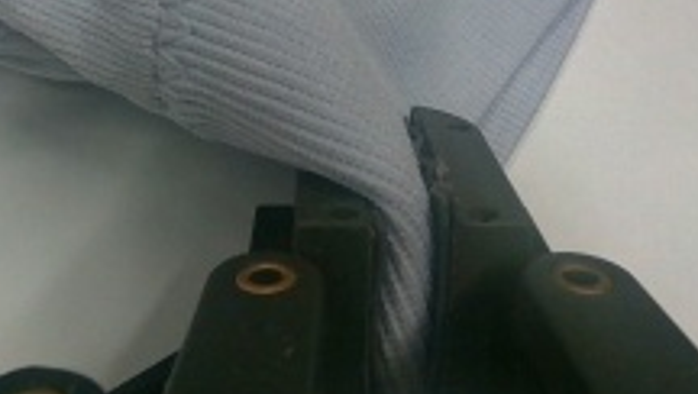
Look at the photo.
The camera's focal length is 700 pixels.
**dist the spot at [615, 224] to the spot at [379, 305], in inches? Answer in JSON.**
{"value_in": 2.3}

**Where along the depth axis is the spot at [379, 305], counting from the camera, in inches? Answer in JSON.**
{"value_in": 3.2}

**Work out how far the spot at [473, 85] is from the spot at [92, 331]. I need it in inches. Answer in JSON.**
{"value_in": 2.8}

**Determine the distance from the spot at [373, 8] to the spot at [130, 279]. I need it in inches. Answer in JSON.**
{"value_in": 2.3}

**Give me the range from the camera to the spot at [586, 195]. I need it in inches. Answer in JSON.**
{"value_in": 4.8}

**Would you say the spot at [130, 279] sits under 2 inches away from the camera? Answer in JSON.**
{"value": false}

